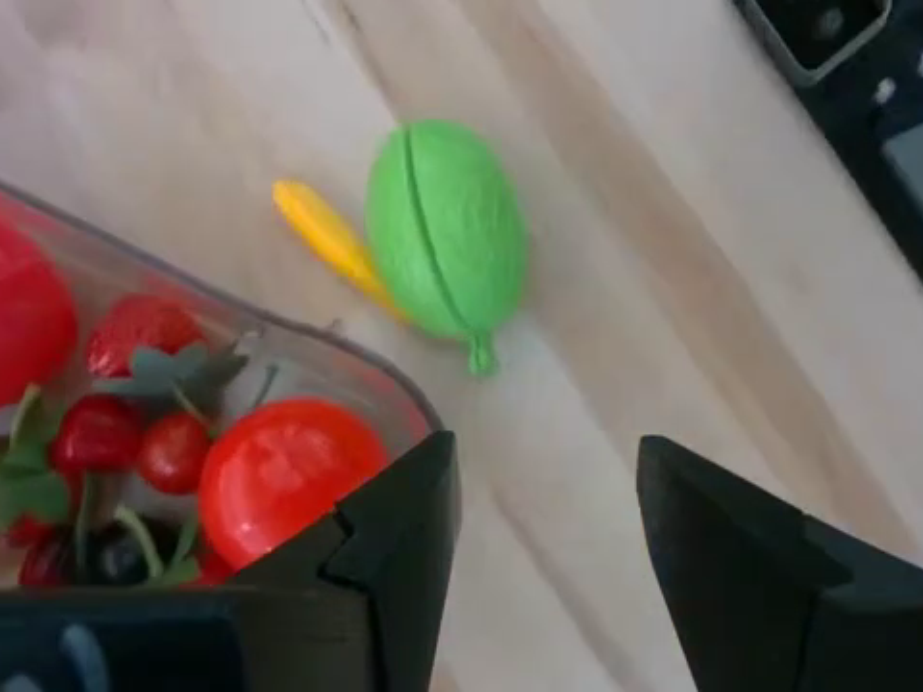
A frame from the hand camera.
What's the lateral misalignment of the lime green fruit relative to the jaws?
Answer:
left: 0.9 in
What's the along-axis gap between the gripper tips and the lime green fruit?
Answer:
roughly 3.3 in
